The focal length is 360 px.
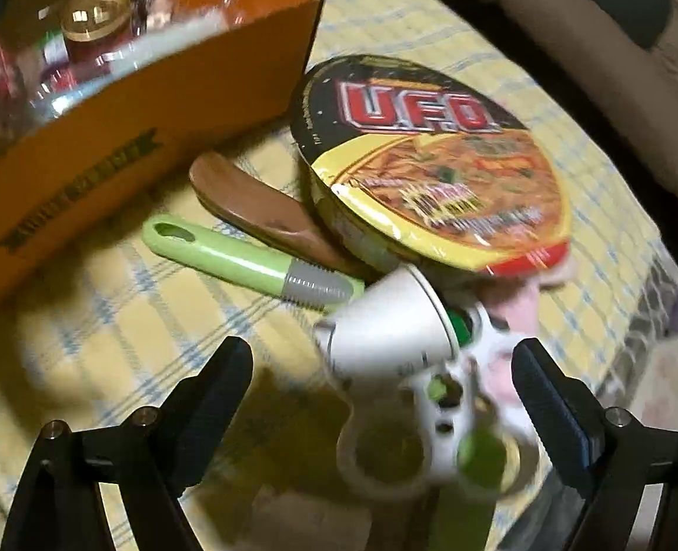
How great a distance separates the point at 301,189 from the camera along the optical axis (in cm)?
20.8

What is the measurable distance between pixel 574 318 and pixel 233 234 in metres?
0.236

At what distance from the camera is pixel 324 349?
0.138m

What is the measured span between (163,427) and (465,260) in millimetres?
112

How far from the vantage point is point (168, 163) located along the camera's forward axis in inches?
6.96

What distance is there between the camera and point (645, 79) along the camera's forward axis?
20.44 inches

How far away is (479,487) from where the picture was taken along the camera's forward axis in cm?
13.2

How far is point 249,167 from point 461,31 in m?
0.299

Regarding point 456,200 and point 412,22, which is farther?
point 412,22

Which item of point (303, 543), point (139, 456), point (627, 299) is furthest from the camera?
point (627, 299)

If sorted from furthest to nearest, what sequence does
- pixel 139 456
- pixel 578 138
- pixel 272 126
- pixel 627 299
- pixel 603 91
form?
pixel 603 91 → pixel 578 138 → pixel 627 299 → pixel 272 126 → pixel 139 456

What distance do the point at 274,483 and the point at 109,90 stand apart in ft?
0.601

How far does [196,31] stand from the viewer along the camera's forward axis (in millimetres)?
168

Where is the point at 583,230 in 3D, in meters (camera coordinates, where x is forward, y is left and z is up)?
(0.256, -0.205, 0.035)

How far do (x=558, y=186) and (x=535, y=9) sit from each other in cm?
72.3

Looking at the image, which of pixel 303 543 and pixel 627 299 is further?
pixel 627 299

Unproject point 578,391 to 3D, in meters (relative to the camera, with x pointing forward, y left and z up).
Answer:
(0.075, -0.060, -0.031)

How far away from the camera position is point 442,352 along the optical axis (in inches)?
5.17

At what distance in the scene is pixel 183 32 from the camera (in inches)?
6.54

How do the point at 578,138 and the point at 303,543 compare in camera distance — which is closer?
the point at 303,543

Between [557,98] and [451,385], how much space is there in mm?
803

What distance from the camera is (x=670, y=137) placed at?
50.3 cm

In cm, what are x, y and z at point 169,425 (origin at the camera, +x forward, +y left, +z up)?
(7.3, 4.0, -3.5)
